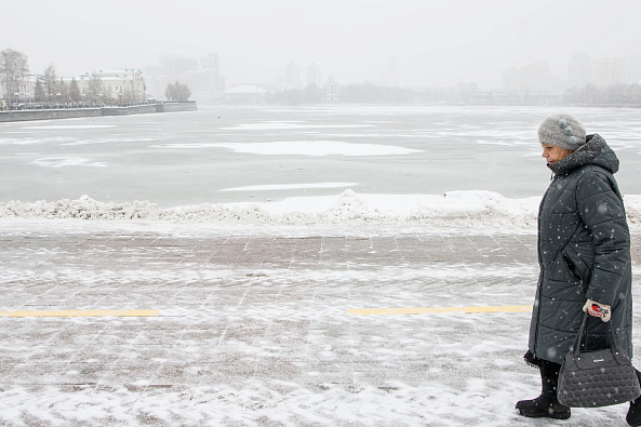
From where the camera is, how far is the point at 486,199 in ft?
32.5

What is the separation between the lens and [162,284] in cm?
606

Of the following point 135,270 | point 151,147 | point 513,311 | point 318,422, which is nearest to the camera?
point 318,422

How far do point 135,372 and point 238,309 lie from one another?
1.33 m

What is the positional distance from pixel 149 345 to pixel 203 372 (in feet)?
2.23

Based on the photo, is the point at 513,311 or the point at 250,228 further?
the point at 250,228

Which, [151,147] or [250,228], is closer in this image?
[250,228]

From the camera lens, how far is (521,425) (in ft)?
11.1

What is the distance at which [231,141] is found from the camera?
30588 mm

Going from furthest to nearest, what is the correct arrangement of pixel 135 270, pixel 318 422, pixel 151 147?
pixel 151 147 > pixel 135 270 > pixel 318 422

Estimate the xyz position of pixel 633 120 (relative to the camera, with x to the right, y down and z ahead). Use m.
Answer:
(30.81, -9.14, 59.28)

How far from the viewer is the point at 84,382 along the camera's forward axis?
3969mm

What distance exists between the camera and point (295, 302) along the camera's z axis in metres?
5.48

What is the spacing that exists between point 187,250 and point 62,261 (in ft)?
4.60

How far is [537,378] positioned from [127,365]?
275 cm

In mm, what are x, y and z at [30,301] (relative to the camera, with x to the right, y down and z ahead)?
(-2627, 795, 5582)

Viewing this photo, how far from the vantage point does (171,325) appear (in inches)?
194

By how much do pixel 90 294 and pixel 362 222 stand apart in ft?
14.4

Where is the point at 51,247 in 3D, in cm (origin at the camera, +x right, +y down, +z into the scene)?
(-334, 42, 764)

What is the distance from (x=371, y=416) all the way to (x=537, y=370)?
50.4 inches

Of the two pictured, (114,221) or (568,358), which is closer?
(568,358)

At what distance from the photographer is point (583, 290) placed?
2.97 meters

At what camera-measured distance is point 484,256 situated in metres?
6.97
